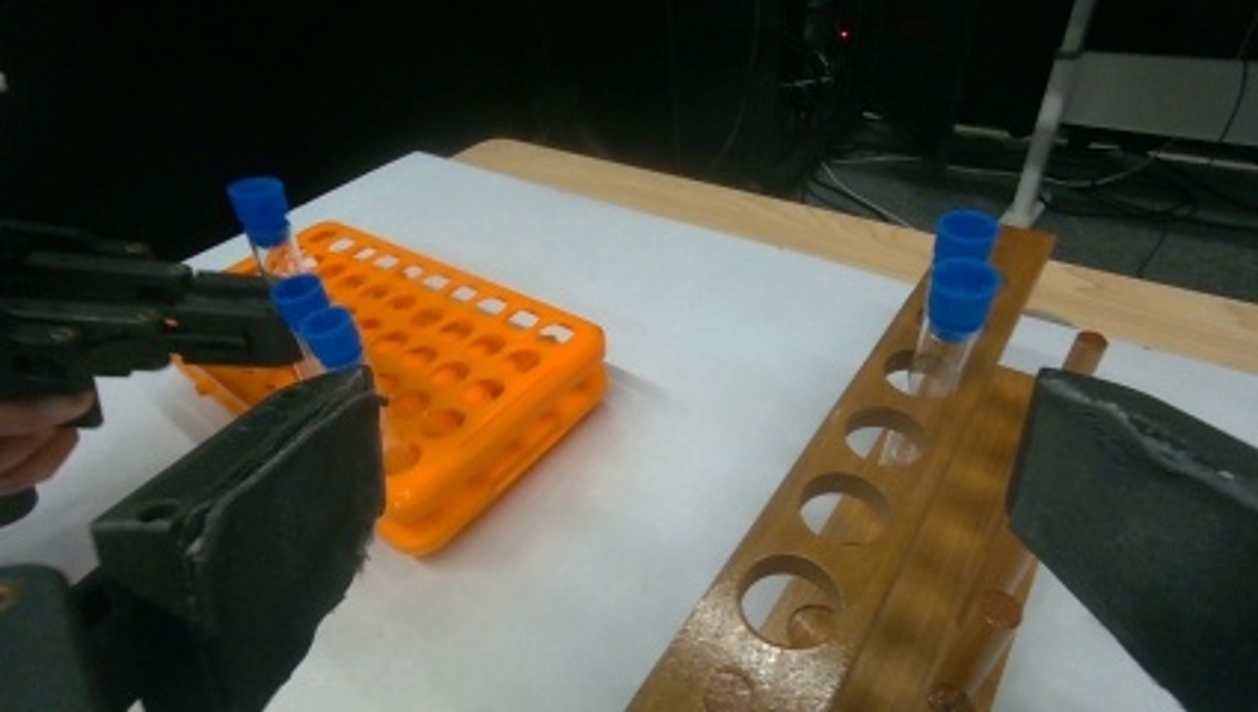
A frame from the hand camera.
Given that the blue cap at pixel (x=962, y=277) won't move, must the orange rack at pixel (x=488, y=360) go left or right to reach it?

right

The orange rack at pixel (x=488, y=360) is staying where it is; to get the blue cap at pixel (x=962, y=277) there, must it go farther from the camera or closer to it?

farther

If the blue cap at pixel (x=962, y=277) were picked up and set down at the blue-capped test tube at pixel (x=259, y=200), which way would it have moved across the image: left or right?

left

